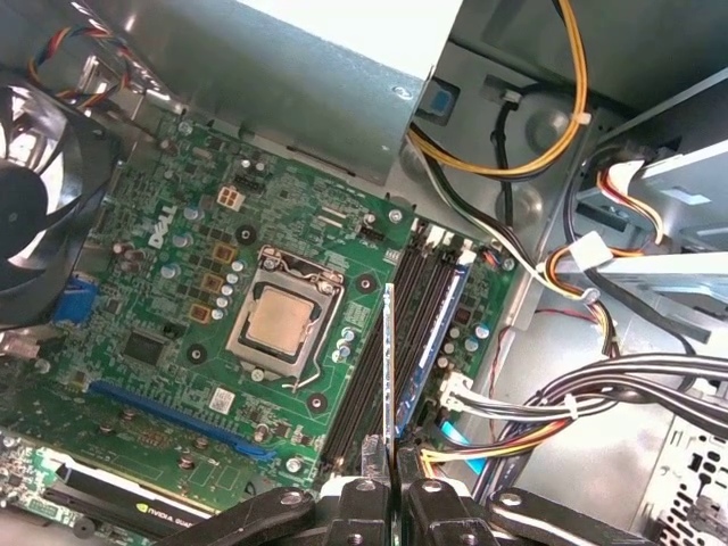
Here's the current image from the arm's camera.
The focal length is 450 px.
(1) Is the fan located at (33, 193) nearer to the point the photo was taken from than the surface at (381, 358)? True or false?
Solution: true
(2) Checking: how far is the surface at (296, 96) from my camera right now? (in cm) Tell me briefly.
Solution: Close to 18 cm.
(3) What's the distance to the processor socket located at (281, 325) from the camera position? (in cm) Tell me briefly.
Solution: It's about 26 cm away.
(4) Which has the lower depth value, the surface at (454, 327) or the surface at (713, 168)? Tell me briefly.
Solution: The surface at (713, 168).
